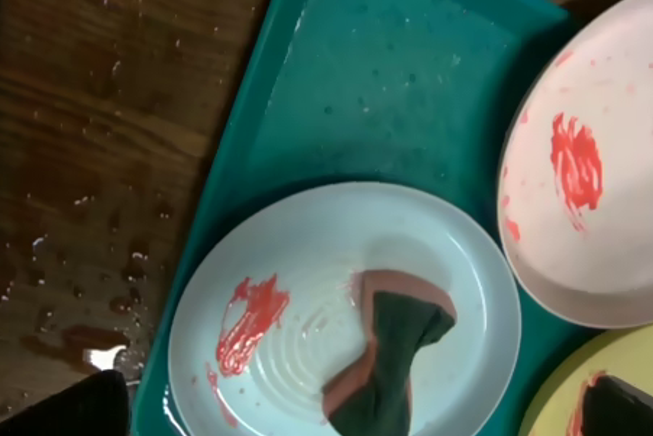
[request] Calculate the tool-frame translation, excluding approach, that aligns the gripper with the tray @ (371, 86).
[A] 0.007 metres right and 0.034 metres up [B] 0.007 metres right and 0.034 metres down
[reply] [A]
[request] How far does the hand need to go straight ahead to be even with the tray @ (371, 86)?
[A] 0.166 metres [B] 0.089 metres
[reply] [A]
